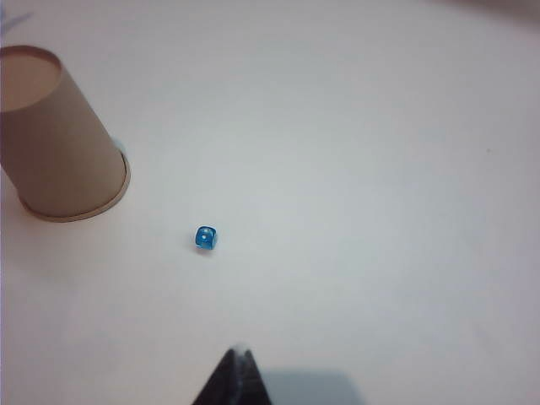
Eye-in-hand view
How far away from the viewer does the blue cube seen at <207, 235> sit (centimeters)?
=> 25.2
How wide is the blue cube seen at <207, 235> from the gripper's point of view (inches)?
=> 0.5
